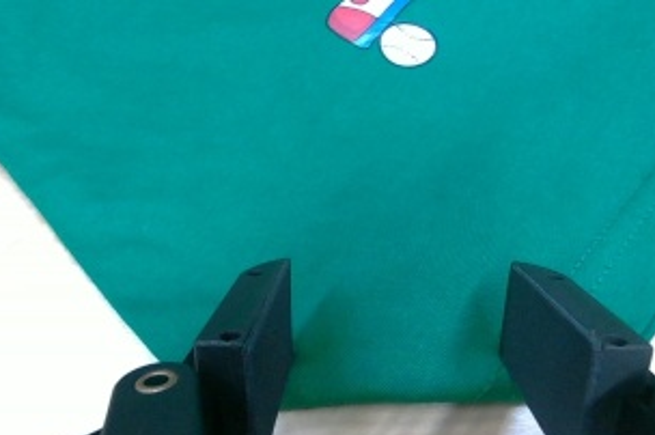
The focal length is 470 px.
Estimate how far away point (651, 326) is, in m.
0.10
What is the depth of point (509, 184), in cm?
11.2
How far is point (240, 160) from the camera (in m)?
0.12
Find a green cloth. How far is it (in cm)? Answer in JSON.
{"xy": [216, 143], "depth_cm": 12.6}
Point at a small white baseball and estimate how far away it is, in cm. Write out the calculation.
Position in the image: (406, 41)
Edges: (380, 45), (434, 45)
Span in pixels = 434 - 380 = 54 px
True span: about 1.7 cm
Distance = focal length * true span / span in pixels = 470 * 1.7 / 54 = 14.8 cm
